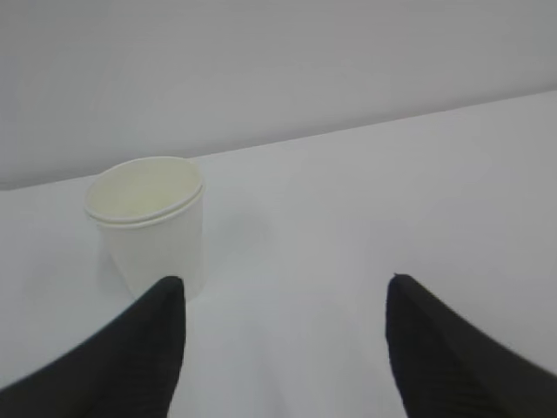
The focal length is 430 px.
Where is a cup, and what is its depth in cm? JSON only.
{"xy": [148, 223], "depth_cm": 24.4}
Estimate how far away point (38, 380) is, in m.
0.07
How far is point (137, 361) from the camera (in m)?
0.08
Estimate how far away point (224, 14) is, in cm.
41.7
